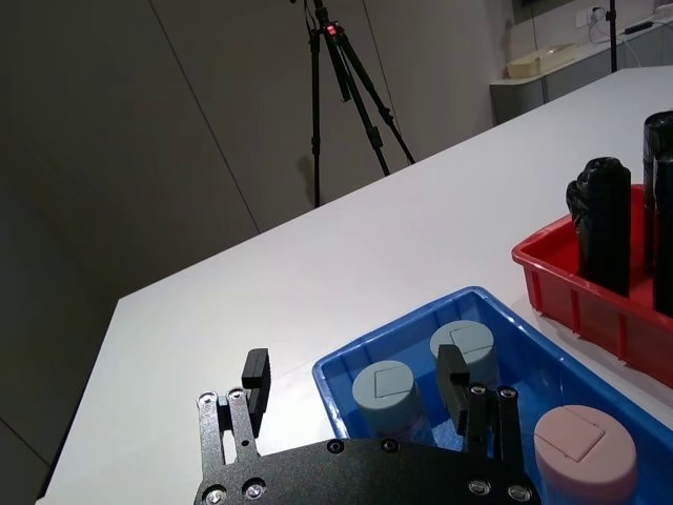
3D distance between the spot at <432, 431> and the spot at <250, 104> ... 1.8 m
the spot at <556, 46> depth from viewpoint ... 2.4 m
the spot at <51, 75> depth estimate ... 1.6 m
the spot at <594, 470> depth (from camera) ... 0.2 m
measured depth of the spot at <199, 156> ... 1.9 m
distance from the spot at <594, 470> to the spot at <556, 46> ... 2.8 m
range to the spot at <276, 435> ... 0.4 m
